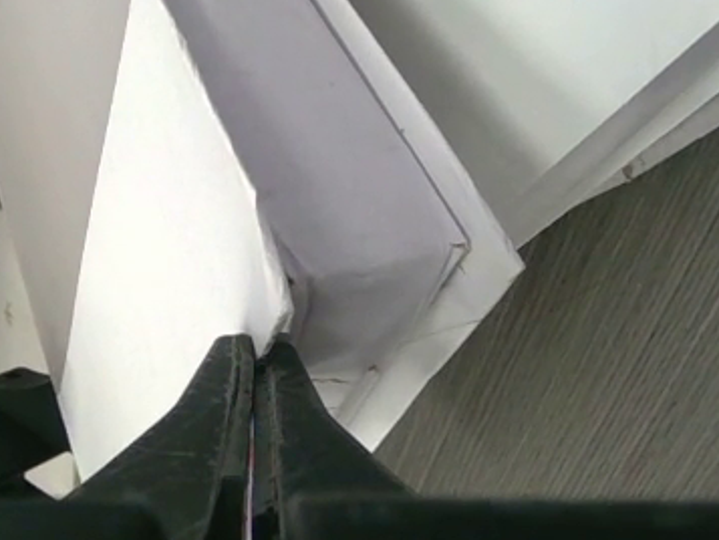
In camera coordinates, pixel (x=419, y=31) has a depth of 208mm.
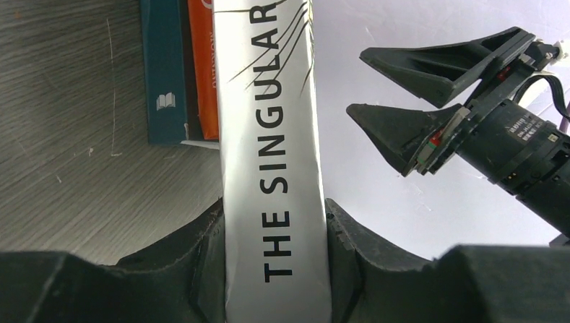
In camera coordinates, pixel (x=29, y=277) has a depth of 33mm.
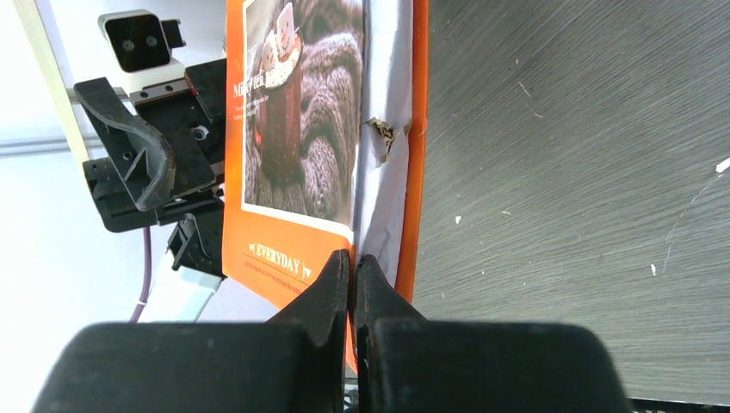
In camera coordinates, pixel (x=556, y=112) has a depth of 299mm.
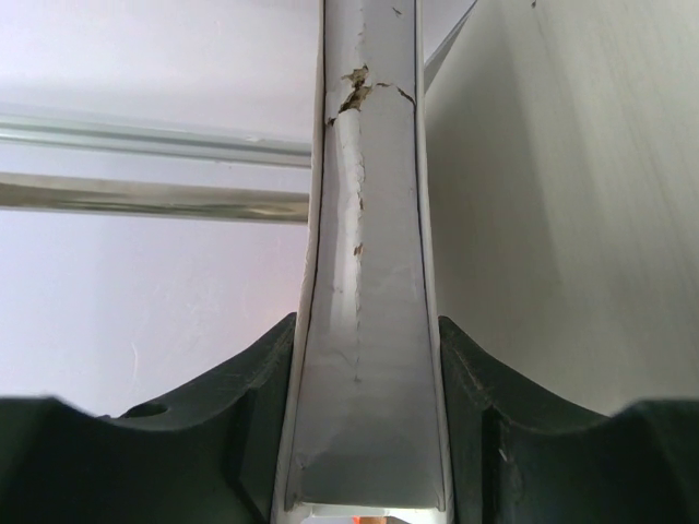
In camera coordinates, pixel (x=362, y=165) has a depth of 133mm.
